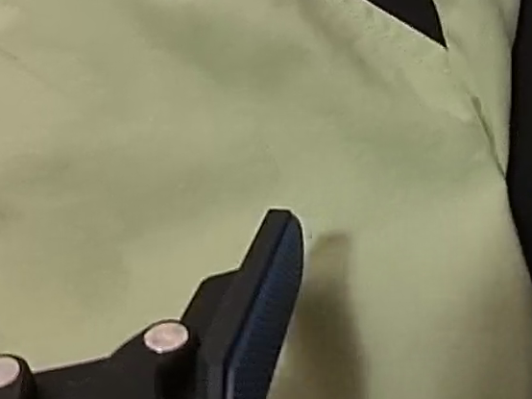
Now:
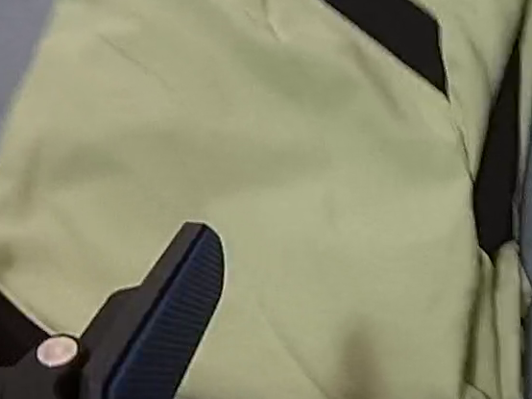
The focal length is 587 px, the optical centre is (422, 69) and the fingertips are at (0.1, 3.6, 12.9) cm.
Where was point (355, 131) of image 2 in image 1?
[313, 116]
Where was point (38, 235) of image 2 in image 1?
out of view
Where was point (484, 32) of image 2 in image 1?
out of view
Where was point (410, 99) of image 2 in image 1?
[387, 56]
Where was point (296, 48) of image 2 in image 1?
[216, 6]
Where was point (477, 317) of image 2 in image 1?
out of view
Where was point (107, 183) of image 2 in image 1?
out of view
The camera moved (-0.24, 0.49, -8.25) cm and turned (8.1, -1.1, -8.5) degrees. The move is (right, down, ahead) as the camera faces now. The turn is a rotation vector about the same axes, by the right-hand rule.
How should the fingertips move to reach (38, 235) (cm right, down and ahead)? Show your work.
Same point in image 1: out of view, so can't triangulate
Depth by eye ≈ 20.4 cm
Right of the camera ≈ -16.4 cm
Down from the camera ≈ 7.1 cm
Offset = (right, down, depth) - fingertips = (-16.4, 7.1, 20.4) - (0.1, 3.6, 12.9) = (-16.5, 3.5, 7.5) cm
If I closed now, would that point be between the fingertips? no
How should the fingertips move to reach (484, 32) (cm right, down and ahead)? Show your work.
Same point in image 1: out of view, so can't triangulate
Depth by eye ≈ 24.3 cm
Right of the camera = (x - centre x) * depth / focal length = (484 - 422) * 24.3 / 587 = 2.6 cm
Down from the camera = (y - centre y) * depth / focal length = (32 - 69) * 24.3 / 587 = -1.5 cm
Offset = (right, down, depth) - fingertips = (2.6, -1.5, 24.3) - (0.1, 3.6, 12.9) = (2.5, -5.1, 11.4) cm
If I closed now, would that point be between the fingertips? no
